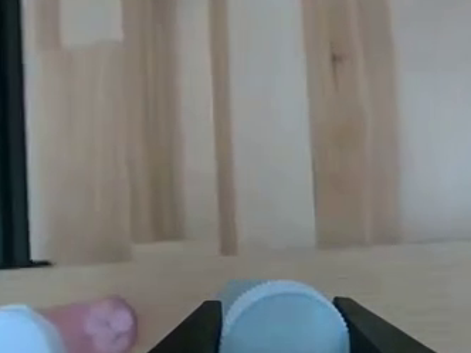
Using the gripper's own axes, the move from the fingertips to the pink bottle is 6.0 cm to the left, 0.9 cm down and 0.1 cm forward.
